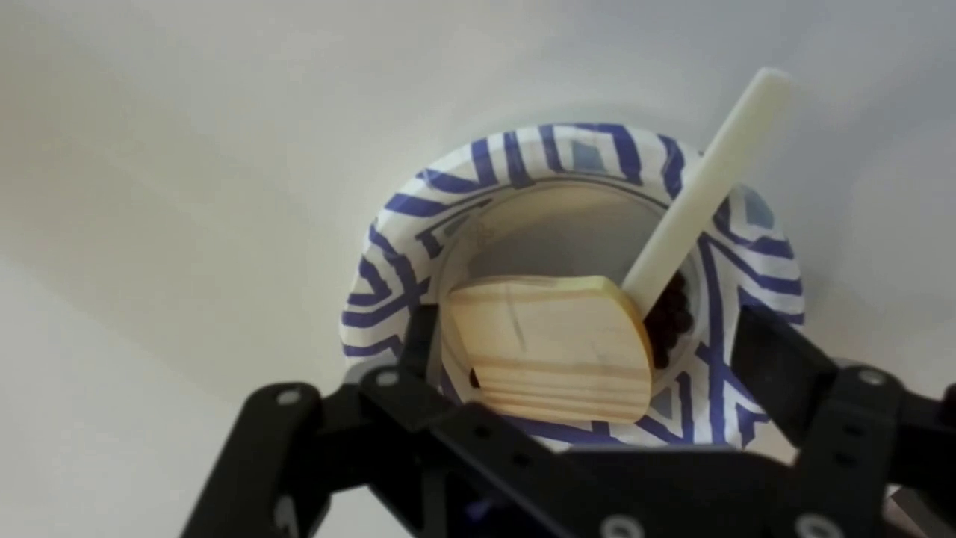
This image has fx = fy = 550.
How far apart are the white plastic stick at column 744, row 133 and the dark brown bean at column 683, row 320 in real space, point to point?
about 3.5 in
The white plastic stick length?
about 3.0 in
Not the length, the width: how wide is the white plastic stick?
about 0.4 in
